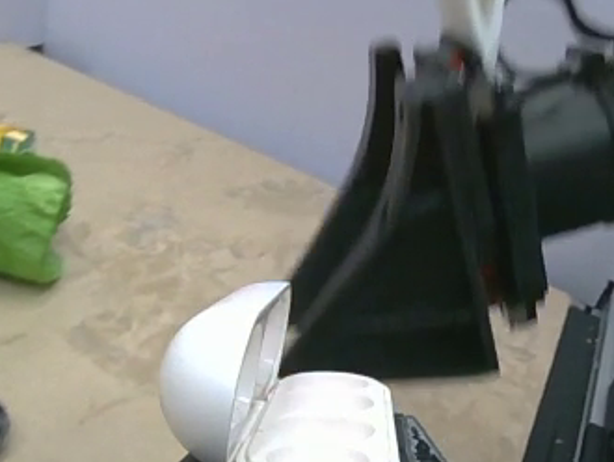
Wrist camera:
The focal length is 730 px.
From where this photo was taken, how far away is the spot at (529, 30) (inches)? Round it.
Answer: ~28 in.
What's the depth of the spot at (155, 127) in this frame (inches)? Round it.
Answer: ~31 in.
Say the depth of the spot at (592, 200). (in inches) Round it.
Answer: ~10 in.
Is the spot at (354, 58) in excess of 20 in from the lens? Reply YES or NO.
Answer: YES.
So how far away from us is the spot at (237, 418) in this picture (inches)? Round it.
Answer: ~4 in.
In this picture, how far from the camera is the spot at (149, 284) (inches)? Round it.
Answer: ~21 in.
